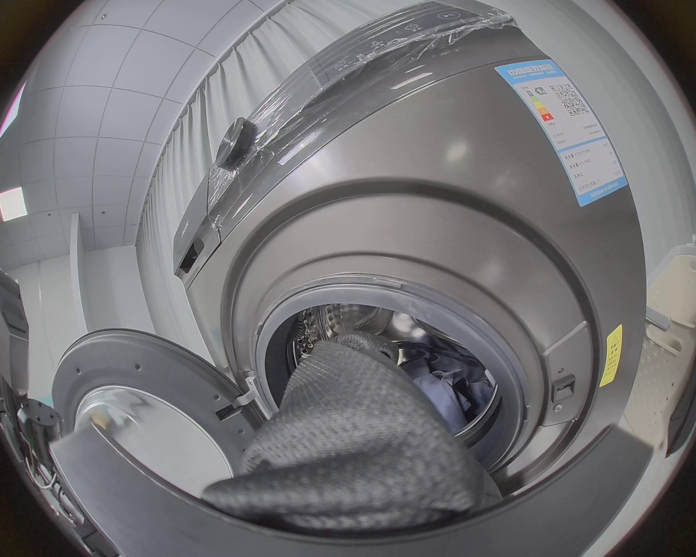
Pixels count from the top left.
Need depth of the spot at pixel 255,265 from the camera. Answer: approximately 19.4 cm
What's the 3D distance the spot at pixel 516,337 to the spot at pixel 290,278? Answer: approximately 19.6 cm
Would the spot at pixel 516,337 be farther from the viewpoint than the spot at pixel 290,278? (yes/no) Answer: no
I want to know how far the spot at pixel 358,194 is from the camera. Answer: approximately 12.8 cm
Is the spot at pixel 238,205 nearer to the camera than the spot at pixel 380,116, or the other way round? Answer: the spot at pixel 380,116
